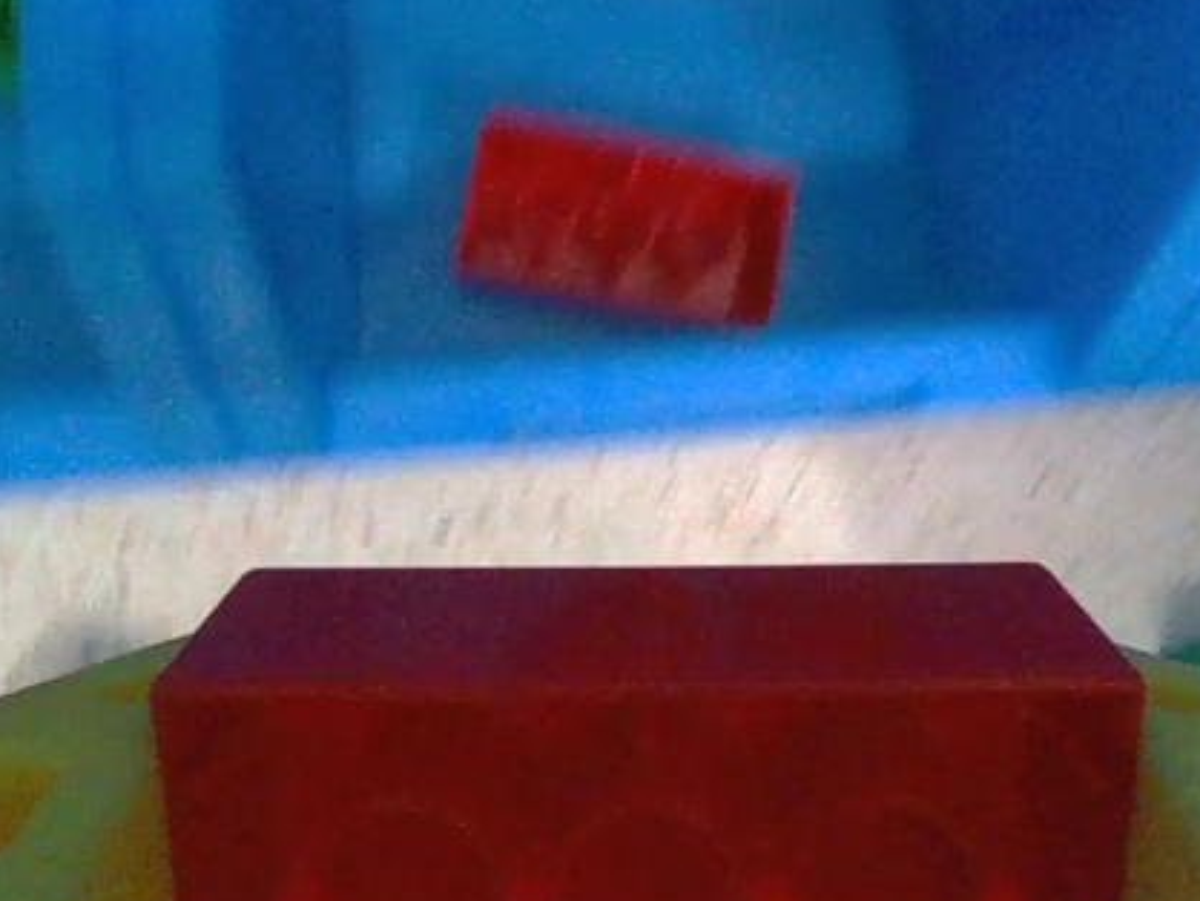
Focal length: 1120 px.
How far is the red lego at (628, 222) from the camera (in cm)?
22.8
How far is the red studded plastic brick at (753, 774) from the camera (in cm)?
6.8
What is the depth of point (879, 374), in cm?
19.2
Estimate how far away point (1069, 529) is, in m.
0.250
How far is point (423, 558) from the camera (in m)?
0.233
